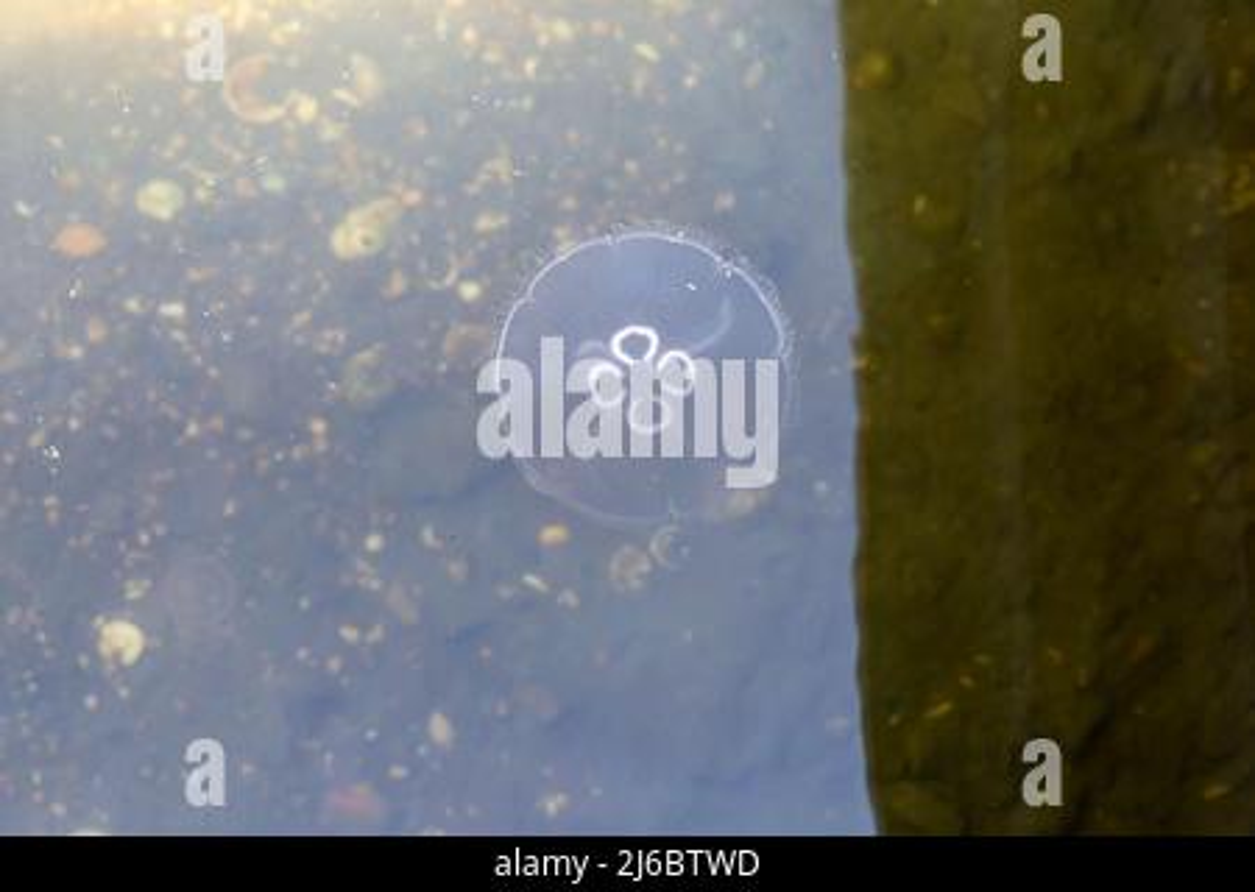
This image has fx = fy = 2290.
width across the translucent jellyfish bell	17 centimeters
